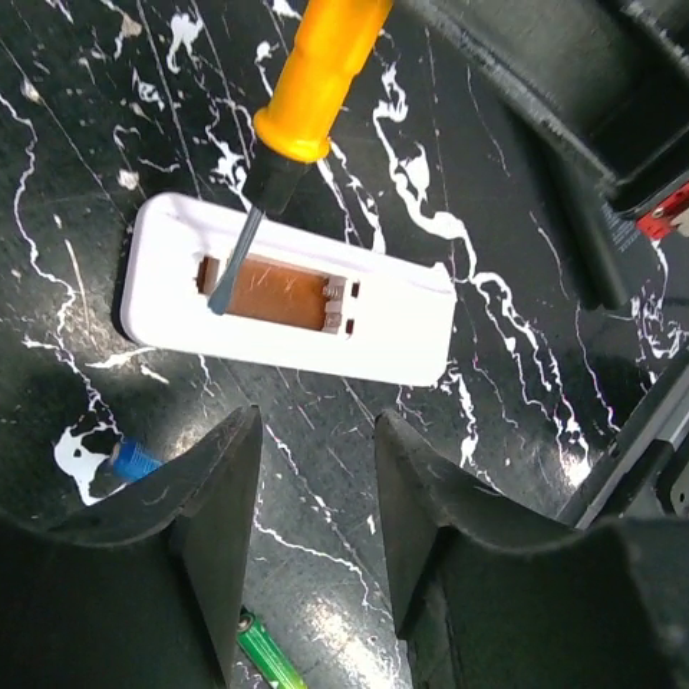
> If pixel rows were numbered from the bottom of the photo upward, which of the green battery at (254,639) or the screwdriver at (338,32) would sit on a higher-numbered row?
the screwdriver
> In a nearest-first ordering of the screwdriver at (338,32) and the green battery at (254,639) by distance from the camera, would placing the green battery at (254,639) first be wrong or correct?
wrong
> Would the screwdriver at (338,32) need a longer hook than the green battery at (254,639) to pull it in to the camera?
no
